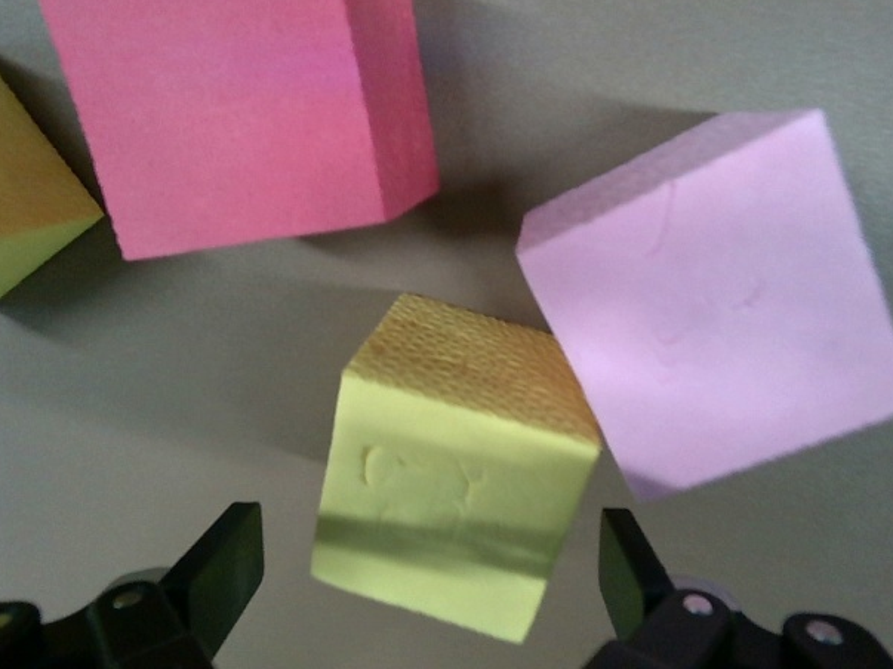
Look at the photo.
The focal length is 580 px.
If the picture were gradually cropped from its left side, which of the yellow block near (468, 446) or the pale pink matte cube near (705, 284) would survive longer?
the pale pink matte cube

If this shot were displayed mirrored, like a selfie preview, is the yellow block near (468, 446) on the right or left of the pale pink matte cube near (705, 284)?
right

